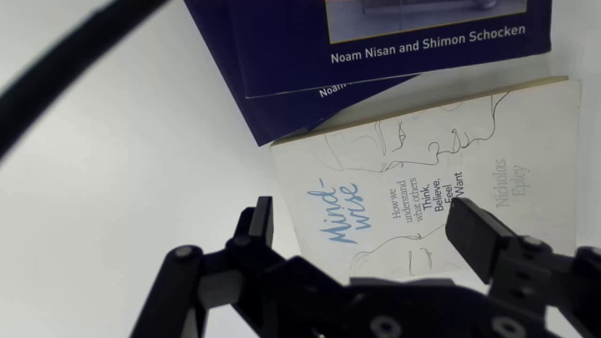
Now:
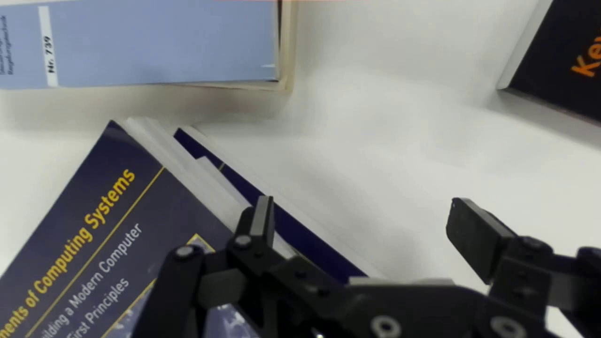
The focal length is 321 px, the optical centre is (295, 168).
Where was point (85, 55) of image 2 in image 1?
out of view
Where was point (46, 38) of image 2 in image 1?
out of view
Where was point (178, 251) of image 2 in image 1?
on the gripper
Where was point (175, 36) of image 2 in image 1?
out of view
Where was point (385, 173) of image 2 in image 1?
out of view
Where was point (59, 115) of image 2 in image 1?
out of view
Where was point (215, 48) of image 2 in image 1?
out of view
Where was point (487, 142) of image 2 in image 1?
out of view
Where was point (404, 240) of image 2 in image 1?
out of view
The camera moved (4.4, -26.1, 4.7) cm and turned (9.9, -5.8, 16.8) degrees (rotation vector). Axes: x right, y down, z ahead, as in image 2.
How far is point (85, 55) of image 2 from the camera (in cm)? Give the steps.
In image 1: out of view, so can't triangulate
Depth by eye ~ 17.7 cm
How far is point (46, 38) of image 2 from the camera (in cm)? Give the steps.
In image 1: out of view, so can't triangulate
Depth by eye ~ 17.9 cm
